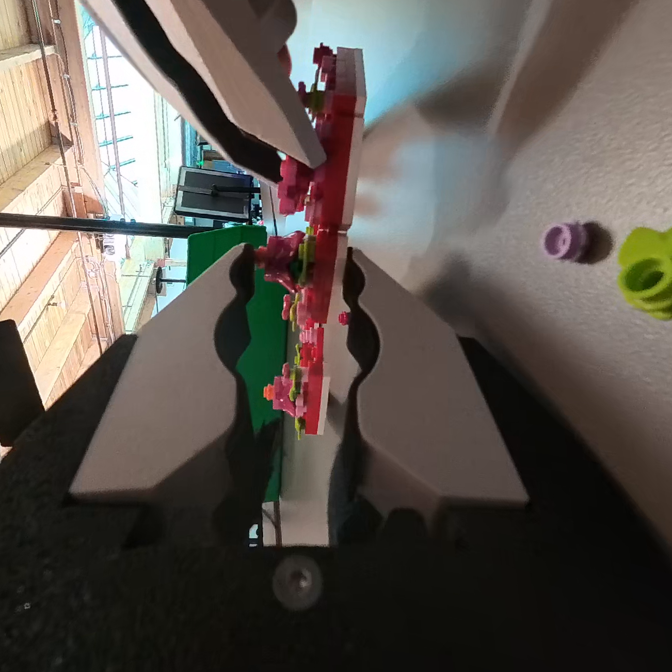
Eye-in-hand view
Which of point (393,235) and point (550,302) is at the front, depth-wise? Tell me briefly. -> Measured from the camera, the closer of point (393,235) and point (550,302) is point (550,302).
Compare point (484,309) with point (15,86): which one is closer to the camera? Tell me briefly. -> In the depth comparison of point (484,309) and point (15,86), the closer one is point (484,309).
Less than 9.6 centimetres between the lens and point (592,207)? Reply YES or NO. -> YES.
